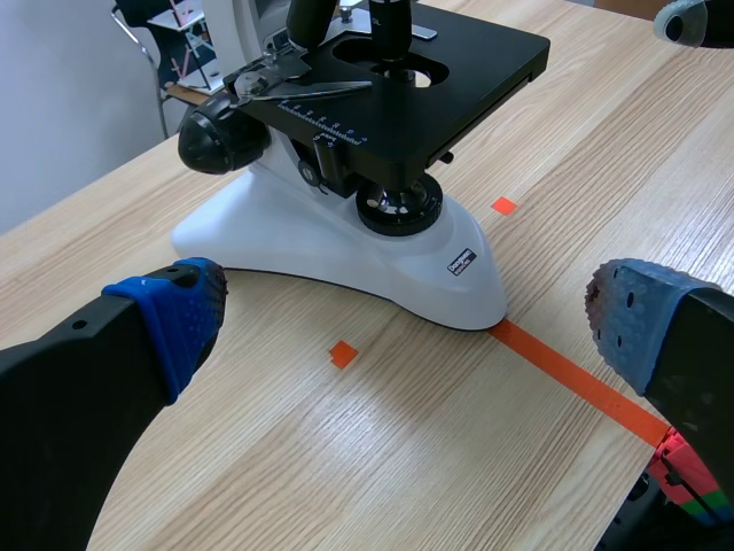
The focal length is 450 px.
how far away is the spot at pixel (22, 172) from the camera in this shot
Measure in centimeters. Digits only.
123.1
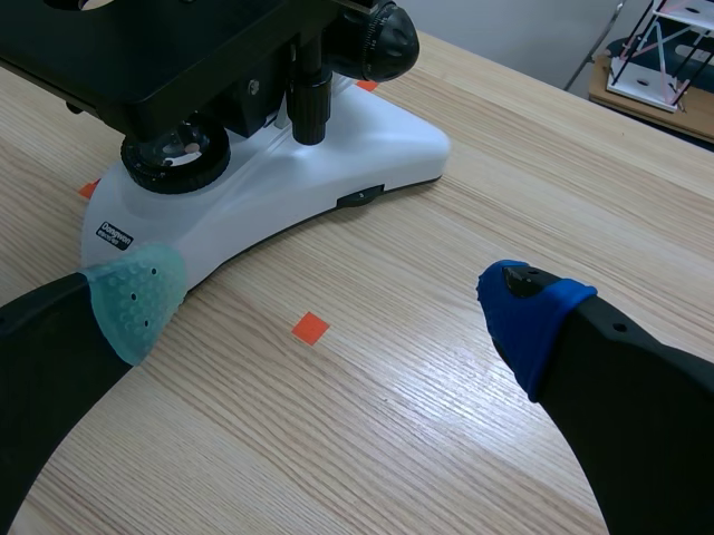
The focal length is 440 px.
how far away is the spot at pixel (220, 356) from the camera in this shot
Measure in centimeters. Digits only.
29.2
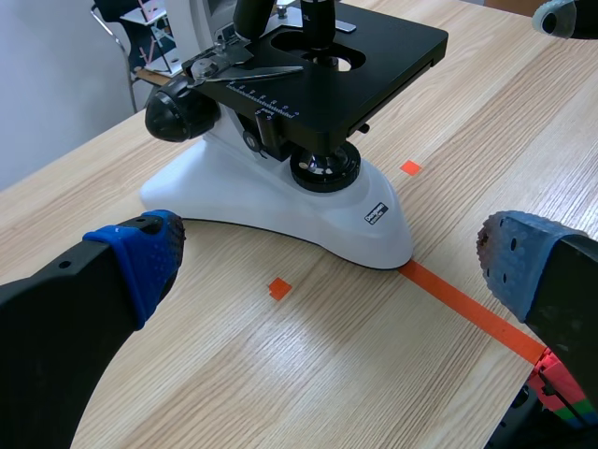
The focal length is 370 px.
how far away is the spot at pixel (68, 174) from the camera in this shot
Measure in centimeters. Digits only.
49.9
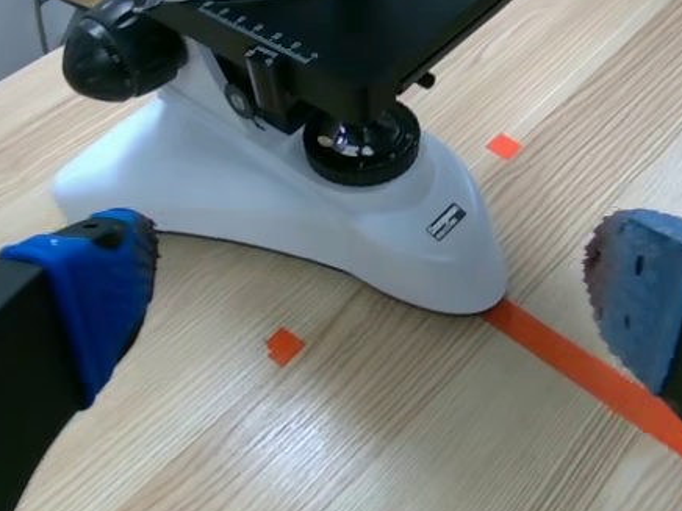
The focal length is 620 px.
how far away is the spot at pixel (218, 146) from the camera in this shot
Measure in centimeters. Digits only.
37.5
